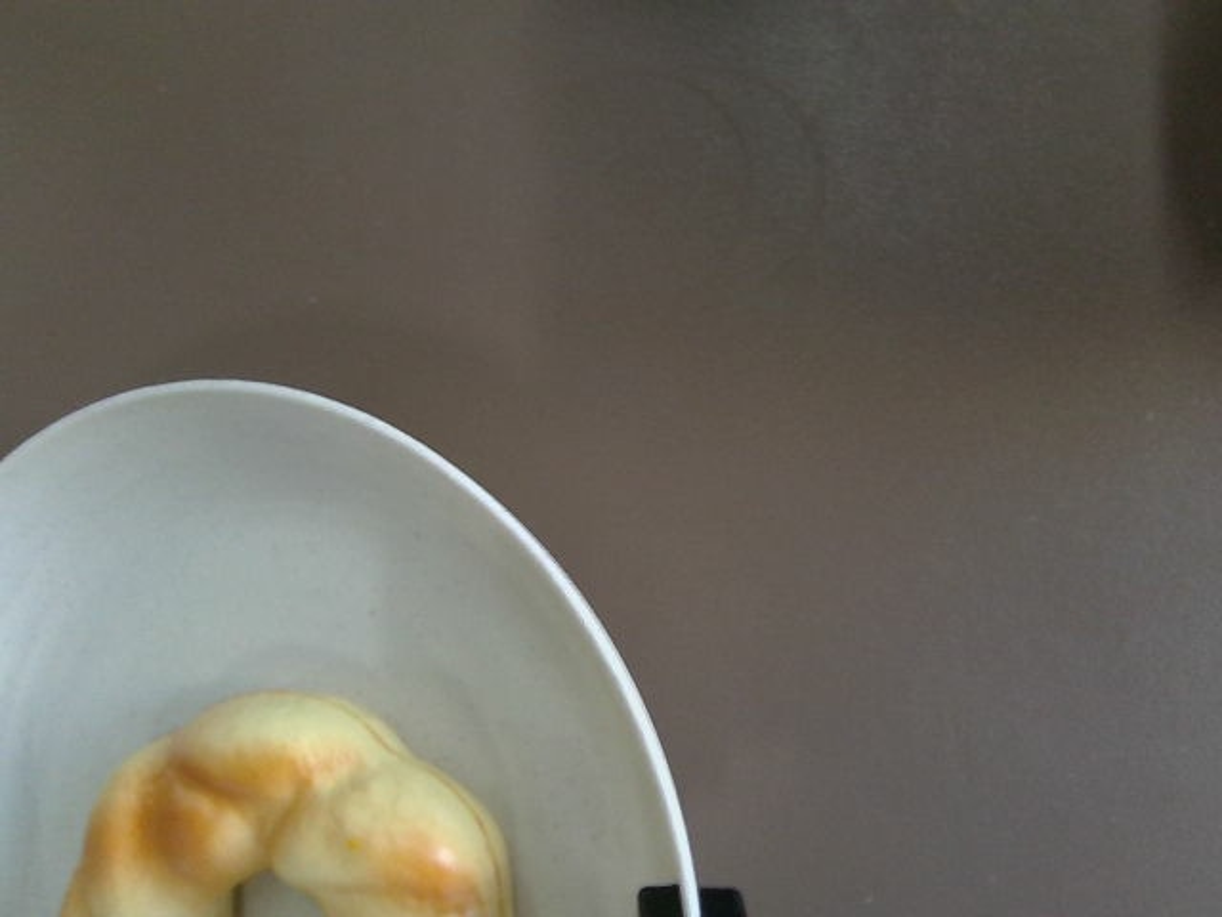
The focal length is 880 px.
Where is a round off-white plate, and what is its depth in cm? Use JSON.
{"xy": [214, 539], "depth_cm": 19.0}
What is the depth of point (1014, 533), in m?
0.179
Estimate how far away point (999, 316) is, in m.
0.181
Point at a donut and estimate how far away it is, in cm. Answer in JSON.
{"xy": [291, 784], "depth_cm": 16.3}
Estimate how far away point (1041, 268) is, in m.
0.180
